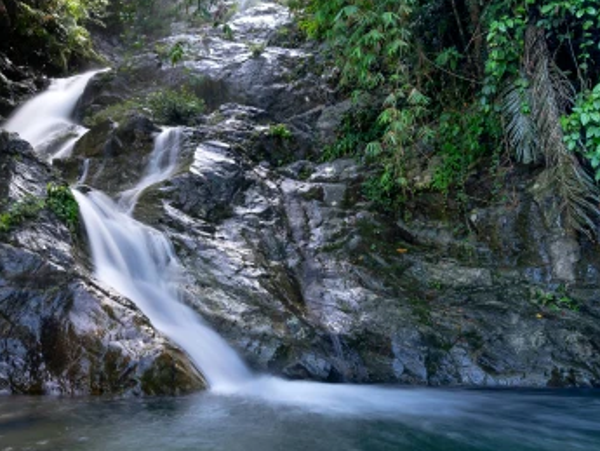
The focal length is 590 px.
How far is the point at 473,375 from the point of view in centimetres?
720

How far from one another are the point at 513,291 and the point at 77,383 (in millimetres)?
5577

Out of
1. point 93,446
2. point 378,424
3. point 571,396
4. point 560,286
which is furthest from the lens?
point 560,286

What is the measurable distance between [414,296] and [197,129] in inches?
226

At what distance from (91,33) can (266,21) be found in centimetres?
586

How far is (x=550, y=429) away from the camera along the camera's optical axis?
18.6 feet

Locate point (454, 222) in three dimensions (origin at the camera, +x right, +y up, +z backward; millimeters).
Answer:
(2207, 46, -9102)

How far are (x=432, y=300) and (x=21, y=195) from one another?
5.73m

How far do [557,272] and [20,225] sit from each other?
6983 millimetres

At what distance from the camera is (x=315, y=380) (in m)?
7.00

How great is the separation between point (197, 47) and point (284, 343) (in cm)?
1223

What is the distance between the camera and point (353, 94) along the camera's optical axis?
11247 millimetres

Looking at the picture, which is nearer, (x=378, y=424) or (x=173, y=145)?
(x=378, y=424)

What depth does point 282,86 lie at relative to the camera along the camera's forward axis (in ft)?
48.7

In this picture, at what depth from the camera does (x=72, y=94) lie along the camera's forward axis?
47.8 ft

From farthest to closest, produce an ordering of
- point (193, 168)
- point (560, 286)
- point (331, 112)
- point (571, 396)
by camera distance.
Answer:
1. point (331, 112)
2. point (193, 168)
3. point (560, 286)
4. point (571, 396)

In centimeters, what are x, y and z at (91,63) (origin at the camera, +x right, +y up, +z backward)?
(-650, 499, -1736)

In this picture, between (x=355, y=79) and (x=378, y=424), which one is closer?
(x=378, y=424)

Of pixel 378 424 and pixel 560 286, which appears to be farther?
pixel 560 286

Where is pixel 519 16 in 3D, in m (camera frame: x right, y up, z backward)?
(2.74, 2.69, -8.11)

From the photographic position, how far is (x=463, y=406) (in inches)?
247

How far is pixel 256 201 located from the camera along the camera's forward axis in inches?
387

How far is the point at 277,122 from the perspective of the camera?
13.1 metres
